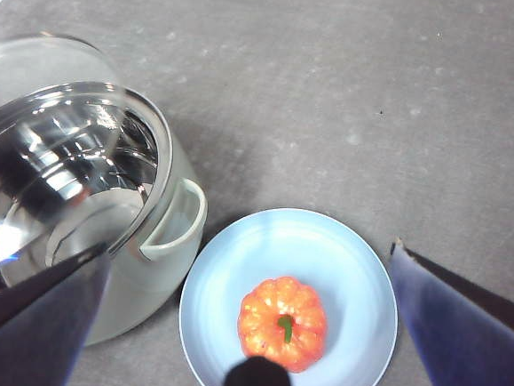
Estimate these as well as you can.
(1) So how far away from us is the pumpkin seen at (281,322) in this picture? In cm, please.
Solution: About 32.8 centimeters
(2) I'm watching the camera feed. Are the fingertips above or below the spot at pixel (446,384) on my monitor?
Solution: Above
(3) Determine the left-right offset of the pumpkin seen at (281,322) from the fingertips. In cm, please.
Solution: 2.5 centimeters to the right
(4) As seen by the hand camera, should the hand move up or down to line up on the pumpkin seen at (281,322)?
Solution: Down
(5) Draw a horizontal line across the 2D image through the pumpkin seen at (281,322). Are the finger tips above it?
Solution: Yes
